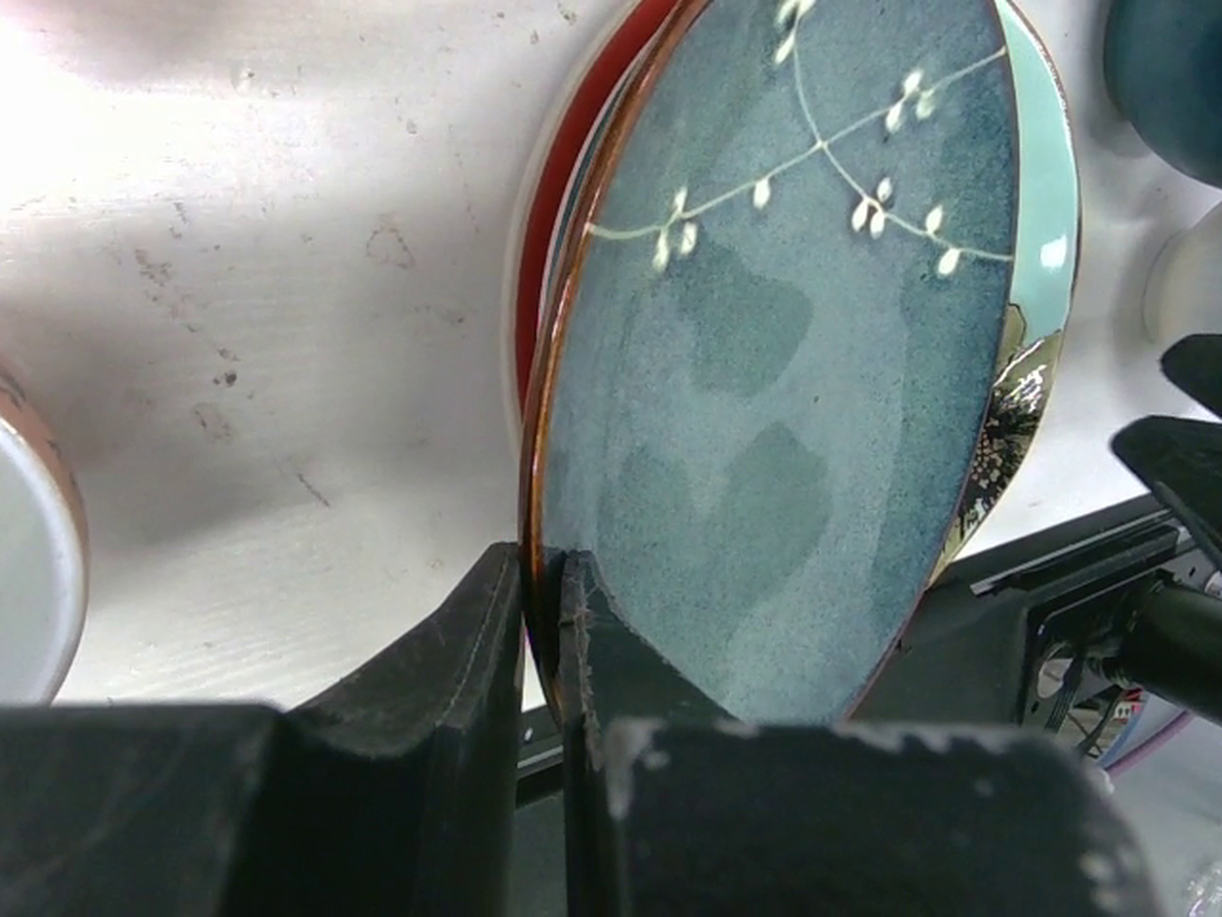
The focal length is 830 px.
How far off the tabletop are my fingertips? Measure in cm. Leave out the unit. 8.4
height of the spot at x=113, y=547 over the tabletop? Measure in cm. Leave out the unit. 0.0
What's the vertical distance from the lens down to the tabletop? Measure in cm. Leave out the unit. 20.5
